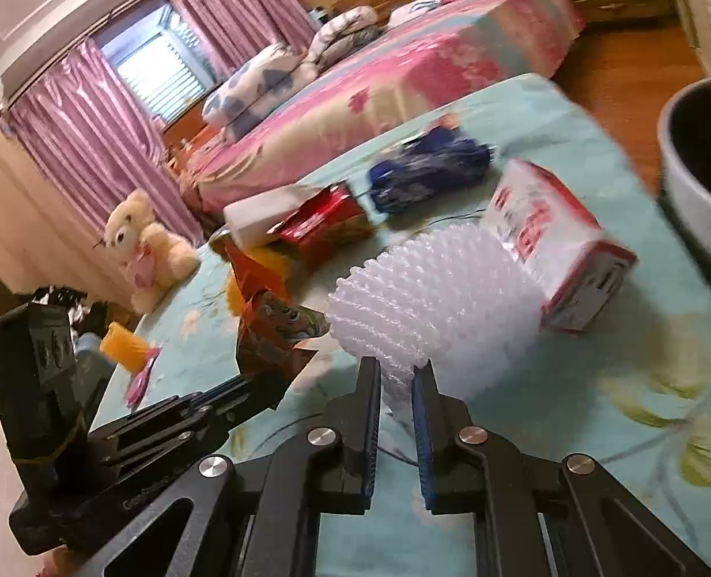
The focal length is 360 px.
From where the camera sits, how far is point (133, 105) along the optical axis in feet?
6.063

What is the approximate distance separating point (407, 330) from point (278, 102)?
1.658 metres

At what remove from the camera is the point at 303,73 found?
1.468m

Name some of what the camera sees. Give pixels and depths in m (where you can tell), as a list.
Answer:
- teddy bear (148,249): 0.535 m
- white foam fruit net (430,302)
- red-and-white carton (556,249): 0.110 m
- blue wrapper (425,169): 0.234 m
- orange wrapper (268,335): 0.165 m

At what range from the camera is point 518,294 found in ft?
0.380

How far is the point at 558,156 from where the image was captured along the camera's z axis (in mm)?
200

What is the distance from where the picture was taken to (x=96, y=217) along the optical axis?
1.870 m

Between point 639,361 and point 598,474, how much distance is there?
72 mm

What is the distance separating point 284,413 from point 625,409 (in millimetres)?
182

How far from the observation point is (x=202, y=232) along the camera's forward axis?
2.269 m

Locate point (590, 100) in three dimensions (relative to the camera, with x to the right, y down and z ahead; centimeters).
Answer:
(80.9, -66.5, 92.2)

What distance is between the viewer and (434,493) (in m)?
0.064

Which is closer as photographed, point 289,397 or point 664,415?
point 664,415

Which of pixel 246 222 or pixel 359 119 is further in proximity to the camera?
pixel 359 119

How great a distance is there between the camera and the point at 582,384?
112mm

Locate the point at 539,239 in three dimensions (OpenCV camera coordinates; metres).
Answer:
(0.068, -0.018, 0.118)

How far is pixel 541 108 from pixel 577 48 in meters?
1.672

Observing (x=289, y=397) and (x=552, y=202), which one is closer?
(x=552, y=202)
